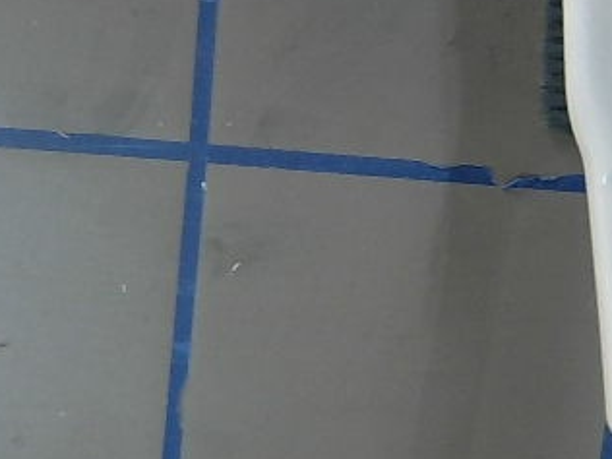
- measured distance the brush seen at (605,95) to the spot at (208,22): 193 millimetres
- the brush seen at (605,95) range from camera: 411 millimetres
- distance camera to the spot at (208,22): 443 millimetres
- measured depth of the spot at (99,196): 458 millimetres
- distance from camera to the spot at (256,33): 446 millimetres
